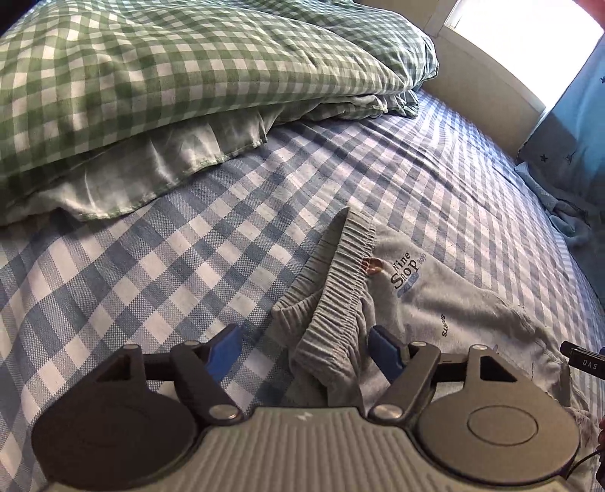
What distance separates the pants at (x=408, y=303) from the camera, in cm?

It's 19.3 centimetres away.

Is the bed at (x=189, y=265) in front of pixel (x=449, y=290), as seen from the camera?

yes

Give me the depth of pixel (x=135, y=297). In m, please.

Pixel (x=135, y=297) sits about 0.145 metres away.

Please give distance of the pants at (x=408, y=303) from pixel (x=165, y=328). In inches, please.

I get 6.4 inches.

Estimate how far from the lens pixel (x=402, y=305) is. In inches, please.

Estimated at 7.4 inches.

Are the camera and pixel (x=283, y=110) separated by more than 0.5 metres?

no

